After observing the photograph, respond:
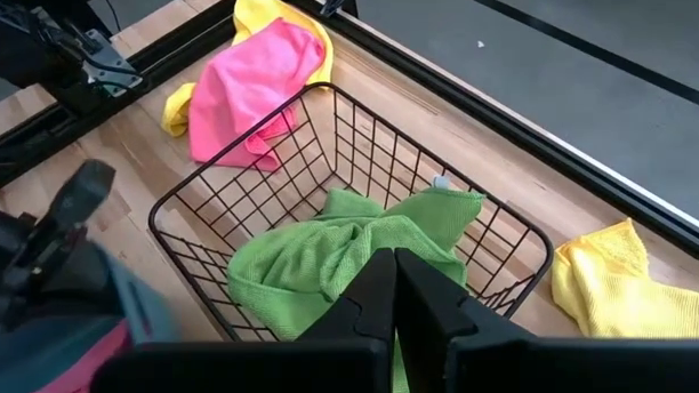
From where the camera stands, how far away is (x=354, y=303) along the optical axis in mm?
71

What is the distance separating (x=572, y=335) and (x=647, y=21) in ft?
6.784

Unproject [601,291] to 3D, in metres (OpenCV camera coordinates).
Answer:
(0.238, 0.090, 0.339)

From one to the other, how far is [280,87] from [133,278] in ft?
1.025

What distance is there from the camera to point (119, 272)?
0.331 metres

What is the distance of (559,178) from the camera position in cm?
42.9

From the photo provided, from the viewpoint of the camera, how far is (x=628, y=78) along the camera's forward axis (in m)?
1.565

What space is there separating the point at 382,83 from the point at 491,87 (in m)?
1.292

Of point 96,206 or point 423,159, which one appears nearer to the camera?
point 96,206

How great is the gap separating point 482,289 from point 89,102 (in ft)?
1.988

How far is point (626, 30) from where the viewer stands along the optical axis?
5.604ft

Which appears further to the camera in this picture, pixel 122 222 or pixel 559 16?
pixel 559 16

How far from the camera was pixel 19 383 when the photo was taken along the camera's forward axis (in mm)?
330

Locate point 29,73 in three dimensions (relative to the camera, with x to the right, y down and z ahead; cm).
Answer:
(-40.4, -15.5, 47.4)

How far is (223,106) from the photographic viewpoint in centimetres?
51.0

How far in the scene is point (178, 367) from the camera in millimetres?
34

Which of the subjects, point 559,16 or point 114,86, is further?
point 559,16

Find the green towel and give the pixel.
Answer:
[331,263]
